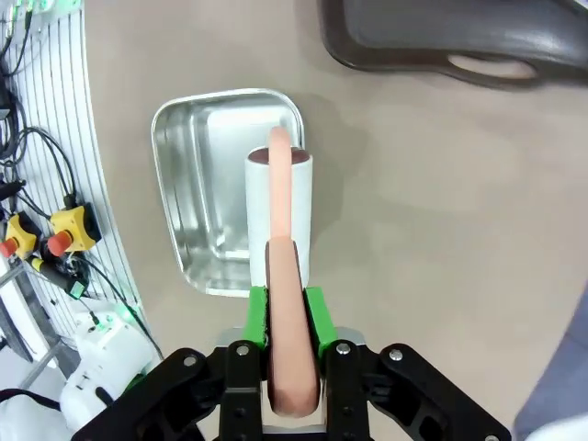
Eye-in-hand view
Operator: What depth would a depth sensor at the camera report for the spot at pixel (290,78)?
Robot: 0.272 m.
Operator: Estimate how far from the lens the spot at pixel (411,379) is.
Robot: 0.092 m.
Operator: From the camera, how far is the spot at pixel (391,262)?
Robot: 0.333 m.
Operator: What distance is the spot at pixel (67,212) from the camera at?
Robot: 0.512 m.
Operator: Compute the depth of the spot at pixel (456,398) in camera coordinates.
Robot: 0.081 m.
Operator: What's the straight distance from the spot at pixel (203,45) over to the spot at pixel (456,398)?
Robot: 0.316 m.
